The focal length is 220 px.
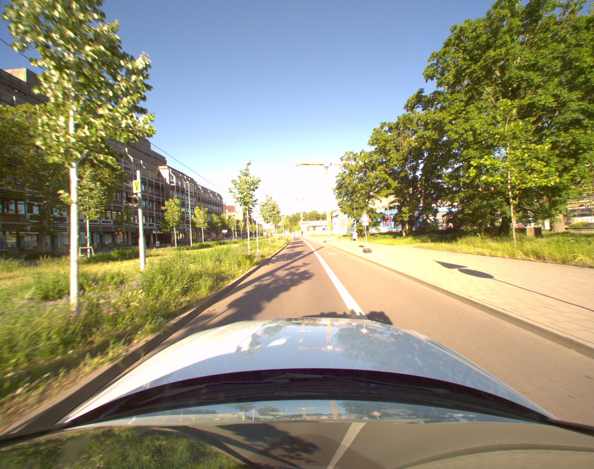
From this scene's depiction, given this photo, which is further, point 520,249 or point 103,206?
point 103,206

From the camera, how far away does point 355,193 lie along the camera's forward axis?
32856mm

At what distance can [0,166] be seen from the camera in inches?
764

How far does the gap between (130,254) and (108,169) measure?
1441cm

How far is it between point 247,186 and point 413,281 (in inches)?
423

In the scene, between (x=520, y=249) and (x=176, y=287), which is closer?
(x=176, y=287)

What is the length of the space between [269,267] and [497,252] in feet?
35.5

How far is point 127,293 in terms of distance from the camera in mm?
4270

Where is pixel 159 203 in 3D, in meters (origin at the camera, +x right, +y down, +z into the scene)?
(-38.46, -8.00, 60.37)

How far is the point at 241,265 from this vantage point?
389 inches

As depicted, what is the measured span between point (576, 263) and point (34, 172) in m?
38.1

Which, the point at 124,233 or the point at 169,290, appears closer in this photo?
the point at 169,290

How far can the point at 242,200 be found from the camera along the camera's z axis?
13985mm

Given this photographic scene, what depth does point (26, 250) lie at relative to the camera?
29226 mm

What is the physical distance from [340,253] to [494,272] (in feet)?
34.6

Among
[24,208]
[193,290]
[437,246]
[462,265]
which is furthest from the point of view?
[24,208]

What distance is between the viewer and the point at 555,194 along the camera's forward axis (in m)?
13.9

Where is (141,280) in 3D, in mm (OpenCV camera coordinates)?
(-3979, 1151, 5523)

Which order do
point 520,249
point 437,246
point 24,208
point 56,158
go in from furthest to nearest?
point 24,208
point 437,246
point 520,249
point 56,158

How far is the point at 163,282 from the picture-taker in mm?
4919

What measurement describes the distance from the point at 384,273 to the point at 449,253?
21.9 ft

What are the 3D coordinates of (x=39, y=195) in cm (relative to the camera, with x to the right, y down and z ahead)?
(-3259, -467, 2768)

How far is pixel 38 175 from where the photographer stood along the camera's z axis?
21.7m
